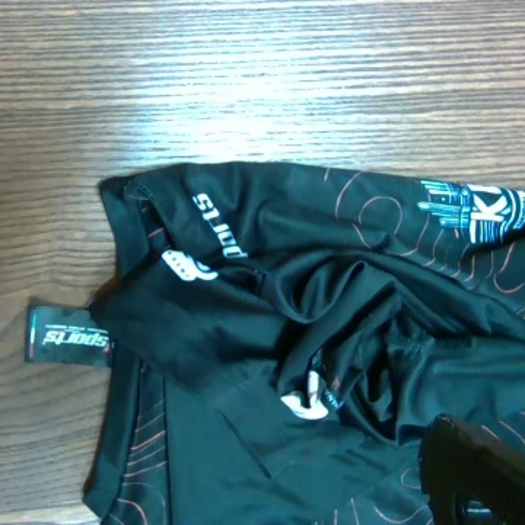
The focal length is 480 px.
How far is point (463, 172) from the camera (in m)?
0.26
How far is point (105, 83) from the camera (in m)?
0.23
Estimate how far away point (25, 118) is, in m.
0.23
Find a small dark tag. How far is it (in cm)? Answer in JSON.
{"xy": [64, 340], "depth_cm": 24.5}
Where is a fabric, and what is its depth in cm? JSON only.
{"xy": [460, 299], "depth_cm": 25.7}
